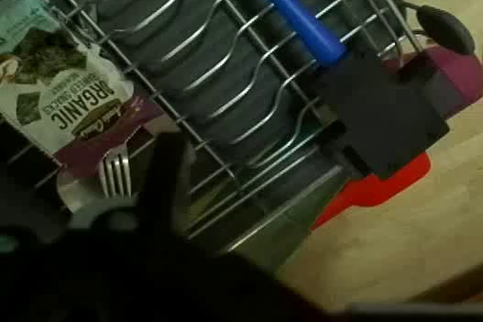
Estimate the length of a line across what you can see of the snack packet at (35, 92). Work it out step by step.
Actual size ≈ 7.9 cm
Endpoints: (7, 119), (86, 44)
Apparent size = √((86 − 7)² + (119 − 44)²) = 109 px
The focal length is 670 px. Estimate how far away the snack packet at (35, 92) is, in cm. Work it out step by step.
Depth = focal length × actual size / apparent size = 670 × 7.9 / 109 = 48.6 cm
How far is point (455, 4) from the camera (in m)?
0.60
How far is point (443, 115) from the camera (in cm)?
50.1
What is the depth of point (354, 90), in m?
0.49
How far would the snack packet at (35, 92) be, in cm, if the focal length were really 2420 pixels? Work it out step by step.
Depth = focal length × actual size / apparent size = 2420 × 7.9 / 109 = 175.4 cm
